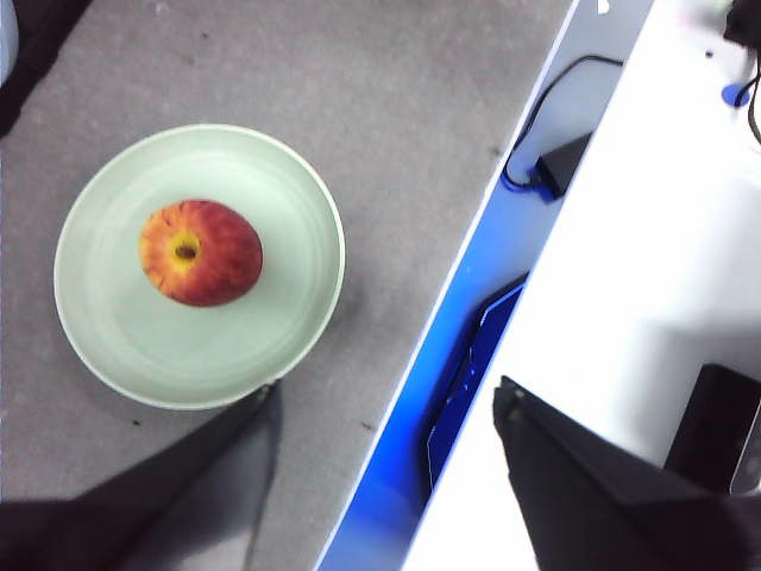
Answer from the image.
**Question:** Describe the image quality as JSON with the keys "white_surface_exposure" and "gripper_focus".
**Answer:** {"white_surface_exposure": "overexposed", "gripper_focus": "blurry"}

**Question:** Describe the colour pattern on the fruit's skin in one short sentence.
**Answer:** The skin is red with yellow streaks and patches, and yellow around the stem hollow.

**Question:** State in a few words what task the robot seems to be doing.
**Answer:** Picking or placing an apple

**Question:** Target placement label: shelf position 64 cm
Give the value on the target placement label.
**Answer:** 64 cm

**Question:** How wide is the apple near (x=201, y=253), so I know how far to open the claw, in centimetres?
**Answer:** 7.6 centimeters

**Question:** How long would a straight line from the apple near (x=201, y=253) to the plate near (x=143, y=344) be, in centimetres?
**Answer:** 9.7 centimeters

